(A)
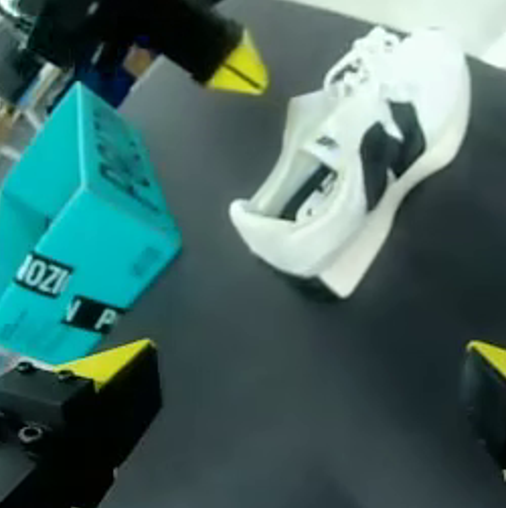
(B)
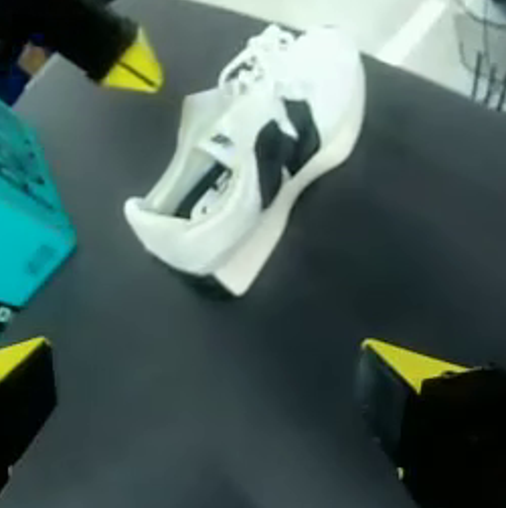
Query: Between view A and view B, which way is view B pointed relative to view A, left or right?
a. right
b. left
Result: a
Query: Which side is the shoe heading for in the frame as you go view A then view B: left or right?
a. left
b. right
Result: a
